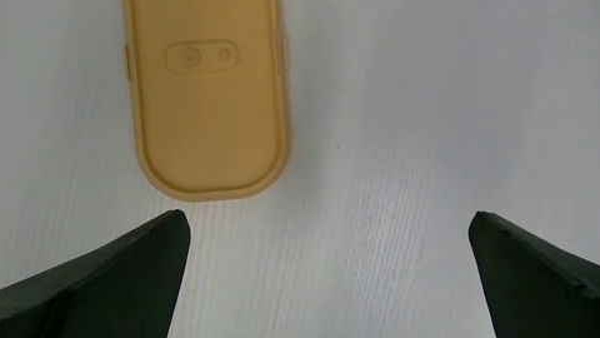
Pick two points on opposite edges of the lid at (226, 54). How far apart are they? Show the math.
Real size ~ 10.1 cm
Endpoints: (128, 61), (284, 50)
Size in pixels = sqrt((284 - 128)**2 + (61 - 50)**2) = 156 px
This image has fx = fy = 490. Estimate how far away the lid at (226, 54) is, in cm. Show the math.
Depth = focal length * real size / size in pixels = 490 * 10.1 / 156 = 31.7 cm
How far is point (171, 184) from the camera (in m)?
0.320
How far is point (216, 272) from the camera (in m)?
0.330
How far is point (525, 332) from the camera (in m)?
0.111
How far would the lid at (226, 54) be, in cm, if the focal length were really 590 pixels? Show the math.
Depth = focal length * real size / size in pixels = 590 * 10.1 / 156 = 38.2 cm
